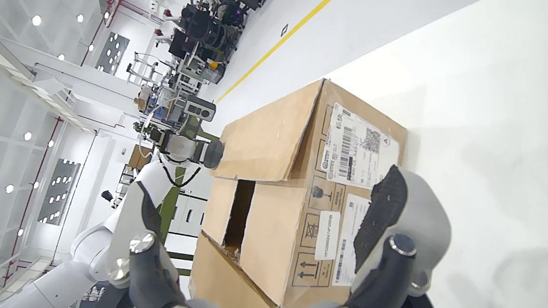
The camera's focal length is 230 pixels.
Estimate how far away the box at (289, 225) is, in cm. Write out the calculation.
Physical size ~ 23.8 cm
Opposite edges: (267, 304), (330, 82)
Size in pixels = sqrt((330 - 267)**2 + (304 - 82)**2) = 231 px
Depth = focal length * physical size / size in pixels = 230 * 23.8 / 231 = 23.7 cm
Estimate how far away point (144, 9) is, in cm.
554.0
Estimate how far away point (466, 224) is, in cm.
21.9
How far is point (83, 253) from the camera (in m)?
0.485
